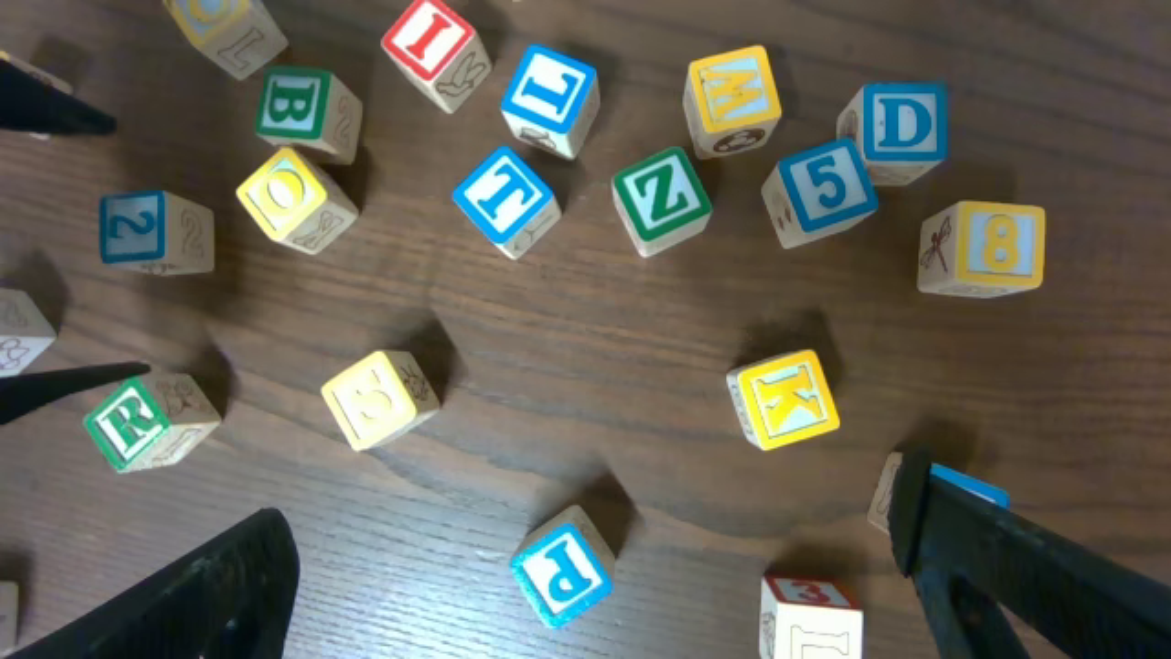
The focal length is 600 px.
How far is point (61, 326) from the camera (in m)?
0.28
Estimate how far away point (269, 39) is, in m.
0.27
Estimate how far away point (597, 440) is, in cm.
25.1
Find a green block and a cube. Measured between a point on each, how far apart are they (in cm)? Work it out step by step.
Green block: at (295, 99), depth ≈ 24.3 cm
Cube: at (551, 103), depth ≈ 23.3 cm
Gap across the image ≈ 10.6 cm
Depth gap = 24.3 − 23.3 = 1.0 cm
Straight-line distance = √(gap across the image² + depth gap²) = √(10.6² + 1.0²) = 10.6 cm
